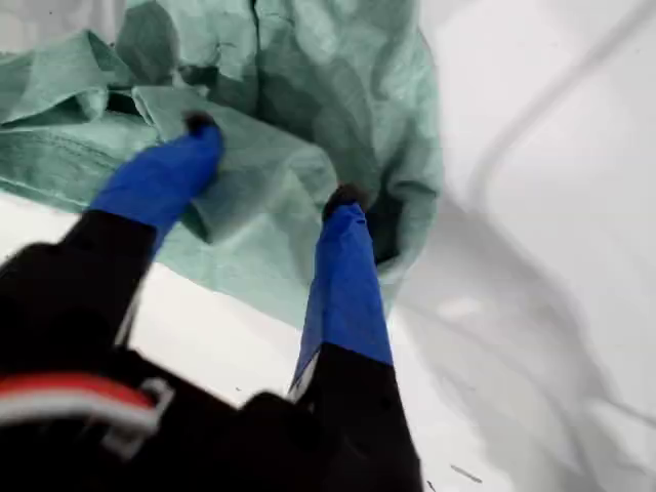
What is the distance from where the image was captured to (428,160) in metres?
0.20
